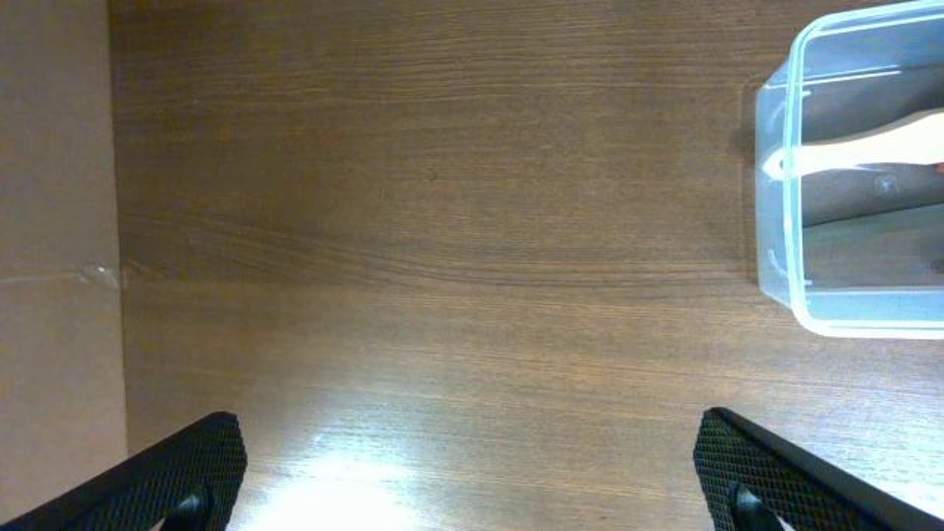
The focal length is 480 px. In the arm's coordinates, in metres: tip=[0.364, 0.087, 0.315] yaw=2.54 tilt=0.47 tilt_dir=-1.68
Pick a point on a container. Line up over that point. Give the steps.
Container: at (850, 220)
Where the gripper would land: (561, 290)
Offset right in the image ≈ 0.215 m
Offset up in the image ≈ 0.060 m
Image right, in the arm's axes = (cos(yaw), sin(yaw)) = (cos(2.54), sin(2.54)) = (-0.824, 0.566)
Image up, in the arm's axes = (-sin(yaw), cos(yaw)) = (-0.566, -0.824)
Move = offset right * image right + offset up * image up = 0.215 * (-0.824, 0.566) + 0.060 * (-0.566, -0.824) = (-0.211, 0.072) m
Goal = tip + move = (0.364, 0.087) + (-0.211, 0.072) = (0.153, 0.159) m
Length of the move = sqrt((-0.211)^2 + 0.072^2) = 0.223 m
Lined up before the move (within 0.02 m)? 0.223 >= 0.02, so no
